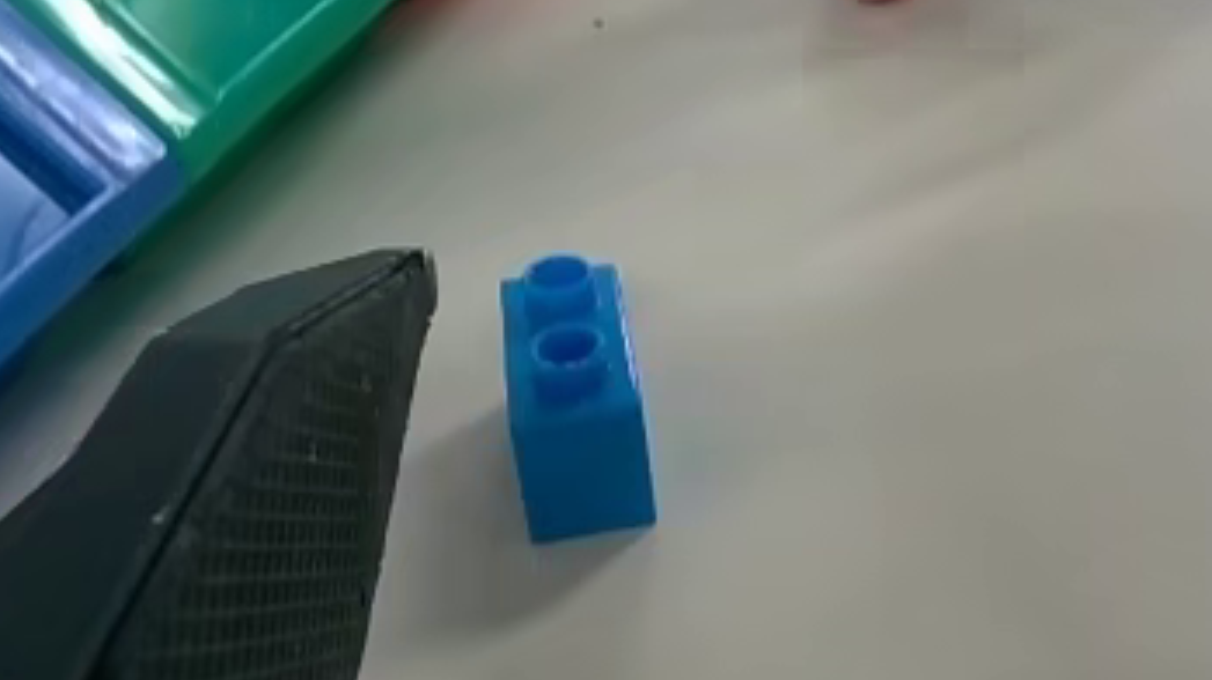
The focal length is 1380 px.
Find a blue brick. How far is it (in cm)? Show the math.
Position in the image: (567, 338)
Endpoints: (549, 257), (595, 531)
Apparent size = sqrt((595 - 549)^2 + (531 - 257)^2) = 278 px
Real size ≈ 3.8 cm
Distance = focal length * real size / apparent size = 1380 * 3.8 / 278 = 18.9 cm
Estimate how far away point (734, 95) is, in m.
0.279
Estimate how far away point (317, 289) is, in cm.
8.5
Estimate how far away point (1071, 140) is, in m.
0.256
